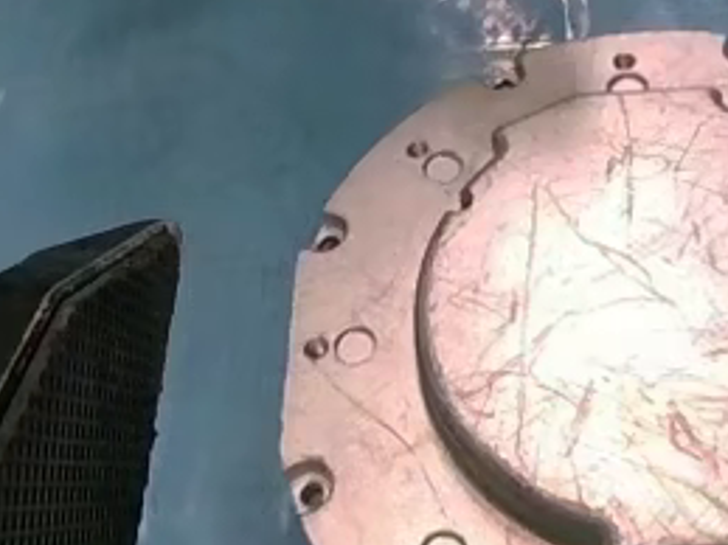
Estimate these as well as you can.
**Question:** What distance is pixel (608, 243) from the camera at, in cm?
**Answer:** 12.2 centimetres

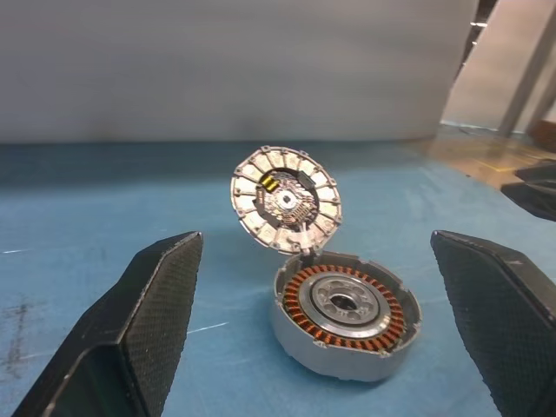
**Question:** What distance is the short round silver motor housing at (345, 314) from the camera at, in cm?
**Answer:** 20.9 centimetres

